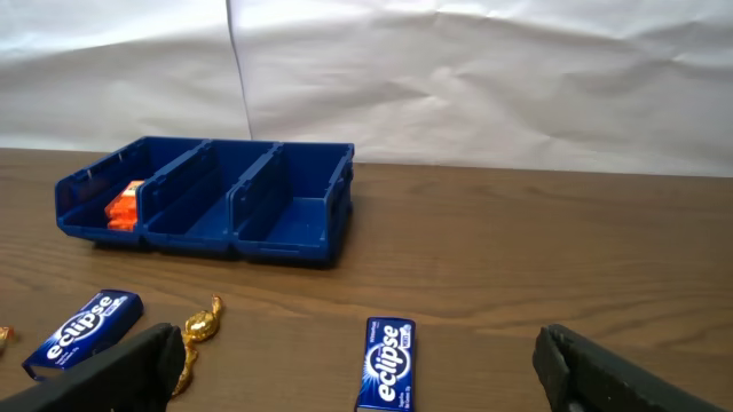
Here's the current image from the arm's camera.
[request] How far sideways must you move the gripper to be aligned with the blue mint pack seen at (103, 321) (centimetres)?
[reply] 21.3 centimeters left
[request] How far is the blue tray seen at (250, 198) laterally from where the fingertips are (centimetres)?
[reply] 12.6 centimeters left
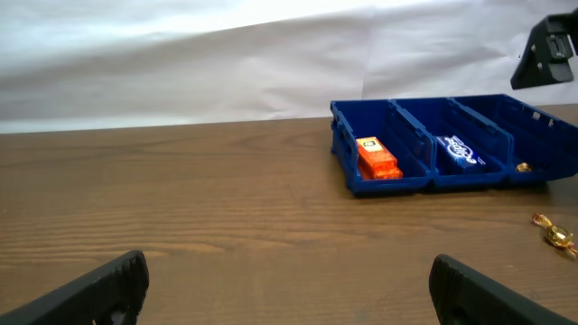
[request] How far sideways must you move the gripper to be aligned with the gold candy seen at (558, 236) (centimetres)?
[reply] 28.1 centimeters right
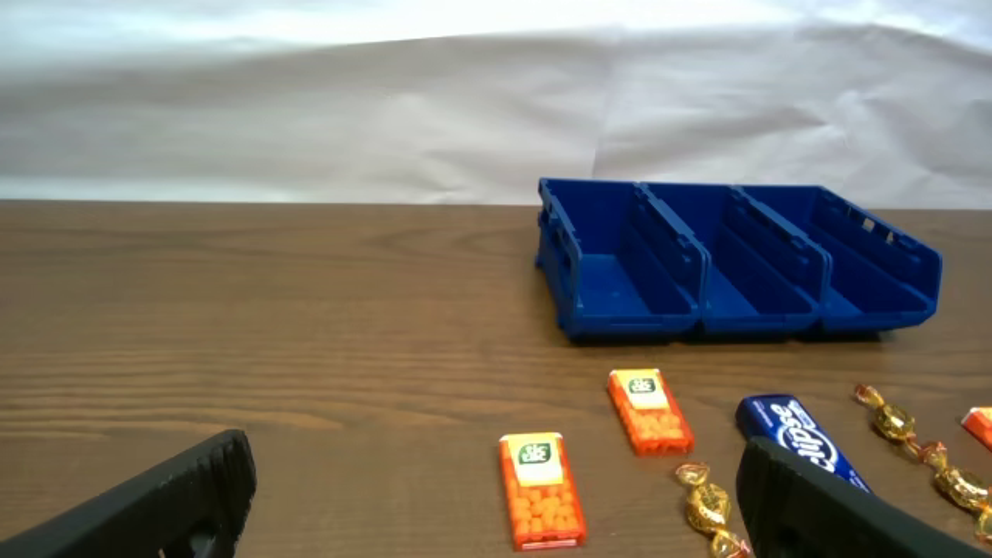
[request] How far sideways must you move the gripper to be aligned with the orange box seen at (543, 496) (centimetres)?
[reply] 2.3 centimeters right
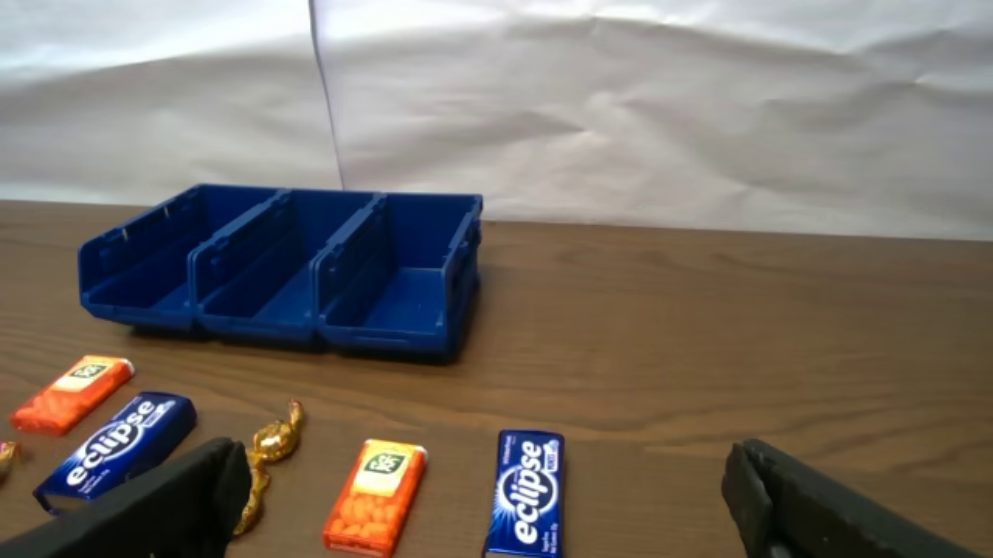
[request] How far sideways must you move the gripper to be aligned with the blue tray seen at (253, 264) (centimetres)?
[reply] 21.5 centimeters left
